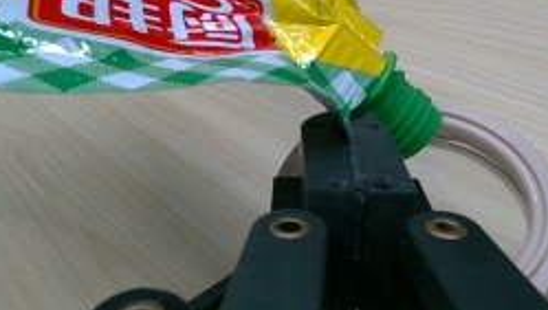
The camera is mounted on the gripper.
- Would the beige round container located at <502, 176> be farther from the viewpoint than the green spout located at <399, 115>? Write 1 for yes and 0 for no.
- 1
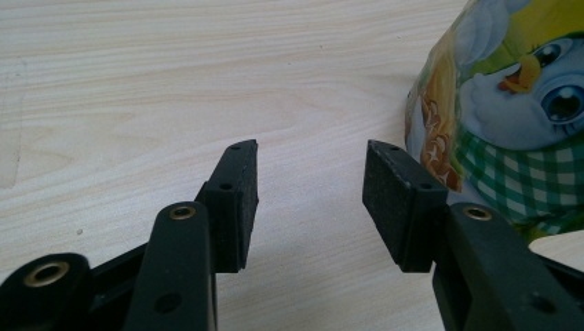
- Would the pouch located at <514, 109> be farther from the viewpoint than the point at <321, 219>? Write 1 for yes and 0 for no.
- 0
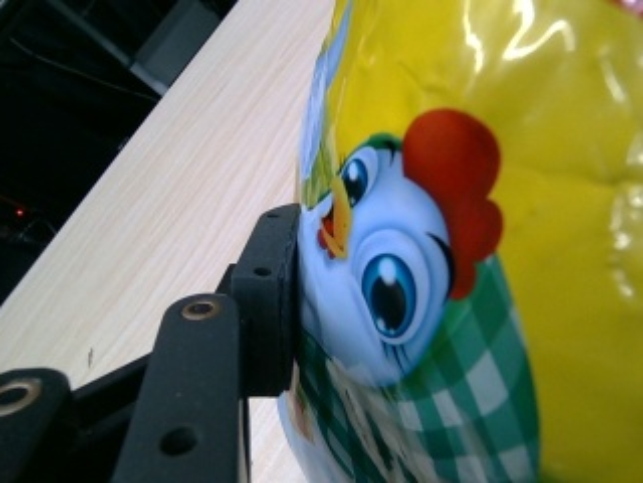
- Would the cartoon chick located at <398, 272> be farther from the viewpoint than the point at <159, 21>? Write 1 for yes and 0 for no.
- 0
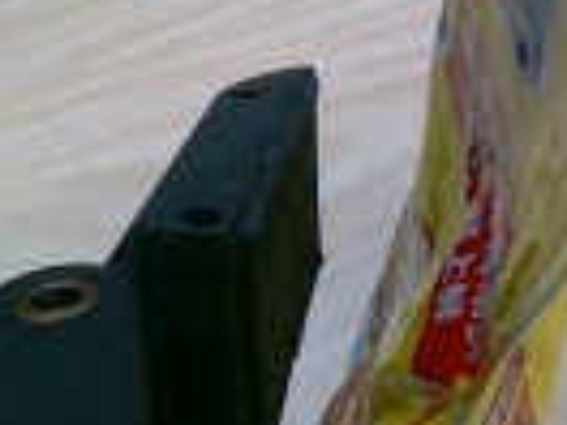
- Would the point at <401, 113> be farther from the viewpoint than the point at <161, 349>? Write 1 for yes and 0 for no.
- 1
